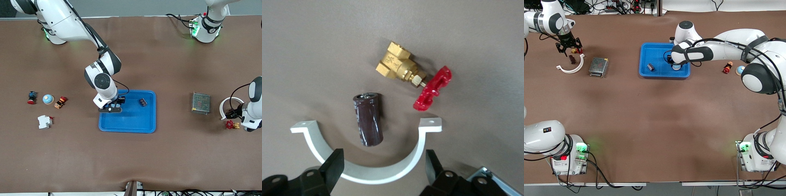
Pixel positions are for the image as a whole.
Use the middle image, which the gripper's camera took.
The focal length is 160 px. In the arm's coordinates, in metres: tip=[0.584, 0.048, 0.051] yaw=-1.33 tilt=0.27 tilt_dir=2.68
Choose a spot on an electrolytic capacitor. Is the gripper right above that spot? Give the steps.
Electrolytic capacitor: at (367, 118)
Going straight down, the gripper lands at: (393, 133)
Gap right in the image ≈ -0.025 m
Gap up in the image ≈ 0.033 m
Image right, in the arm's axes = (cos(yaw), sin(yaw)) = (cos(-1.33), sin(-1.33)) = (0.238, -0.971)
Image up, in the arm's axes = (-sin(yaw), cos(yaw)) = (0.971, 0.238)
Move = gap right * image right + gap up * image up = -0.025 * (0.238, -0.971) + 0.033 * (0.971, 0.238) = (0.026, 0.032) m
Goal = tip + move = (0.584, 0.048) + (0.026, 0.032) = (0.610, 0.080) m
Distance to move = sqrt(0.026^2 + 0.032^2) = 0.041 m
Lined up (within 0.02 m)? 0.041 >= 0.02, so no
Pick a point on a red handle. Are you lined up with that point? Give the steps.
Red handle: at (428, 93)
Going straight down, the gripper lands at: (393, 133)
Gap right in the image ≈ 0.042 m
Gap up in the image ≈ 0.071 m
Image right, in the arm's axes = (cos(yaw), sin(yaw)) = (cos(-1.33), sin(-1.33)) = (0.238, -0.971)
Image up, in the arm's axes = (-sin(yaw), cos(yaw)) = (0.971, 0.238)
Move = gap right * image right + gap up * image up = 0.042 * (0.238, -0.971) + 0.071 * (0.971, 0.238) = (0.079, -0.024) m
Goal = tip + move = (0.584, 0.048) + (0.079, -0.024) = (0.663, 0.024) m
Distance to move = sqrt(0.079^2 + (-0.024)^2) = 0.083 m
Lined up (within 0.02 m)? 0.083 >= 0.02, so no
